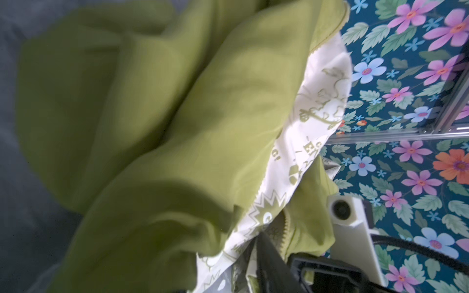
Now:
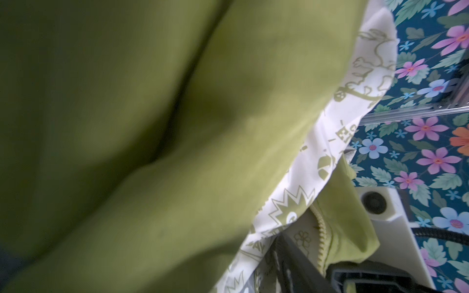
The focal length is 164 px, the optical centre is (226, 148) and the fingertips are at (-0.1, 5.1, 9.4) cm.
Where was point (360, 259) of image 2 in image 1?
[318, 251]
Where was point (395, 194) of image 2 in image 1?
[359, 203]
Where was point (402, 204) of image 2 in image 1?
[364, 212]
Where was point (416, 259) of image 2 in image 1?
[371, 260]
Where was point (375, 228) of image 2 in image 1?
[335, 228]
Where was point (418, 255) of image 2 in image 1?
[373, 256]
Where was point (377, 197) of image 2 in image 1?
[344, 205]
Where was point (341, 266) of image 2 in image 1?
[301, 256]
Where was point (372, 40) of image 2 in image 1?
[333, 76]
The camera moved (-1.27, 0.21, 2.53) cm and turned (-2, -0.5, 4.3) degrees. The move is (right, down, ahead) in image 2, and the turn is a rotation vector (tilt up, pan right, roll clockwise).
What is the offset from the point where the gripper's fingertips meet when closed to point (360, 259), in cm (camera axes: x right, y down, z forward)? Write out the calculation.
Match in image 1: (318, 251)
Lens distortion: small
Without the rotation = (318, 251) rotated by (2, 0.5, -4.3) degrees = (325, 237)
Parallax in x = 325 - 360 = -35 px
Pixels from centre = 325 - 226 = 99 px
Depth = (focal length * move right - pixels from centre * move ahead) / parallax = (164 * (-1.27) - 99 * 2.53) / (-35) = (-208.28 - 250.47) / (-35) = -458.75 / (-35) = 13.1 cm
Right of the camera ≈ 10.8 cm
Down from the camera ≈ 8.4 cm
From the fingertips = (right, down, depth) - fingertips = (10.8, 8.4, 13.1) - (-0.1, 5.1, 9.4) = (10.9, 3.3, 3.7) cm
If I closed now, would that point be between the fingertips? no
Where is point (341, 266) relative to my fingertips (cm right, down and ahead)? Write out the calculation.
Match in image 1: (301, 256)
Lens distortion: small
Without the rotation = (301, 256) rotated by (2, 0.5, -4.3) degrees = (309, 243)
Parallax in x = 309 - 341 = -32 px
Pixels from centre = 309 - 226 = 83 px
Depth = (focal length * move right - pixels from centre * move ahead) / parallax = (164 * (-1.27) - 83 * 2.53) / (-32) = (-208.28 - 209.99) / (-32) = -418.27 / (-32) = 13.1 cm
Right of the camera ≈ 9.3 cm
Down from the camera ≈ 8.9 cm
From the fingertips = (right, down, depth) - fingertips = (9.3, 8.9, 13.1) - (-0.1, 5.1, 9.4) = (9.4, 3.8, 3.7) cm
If I closed now, would that point be between the fingertips? no
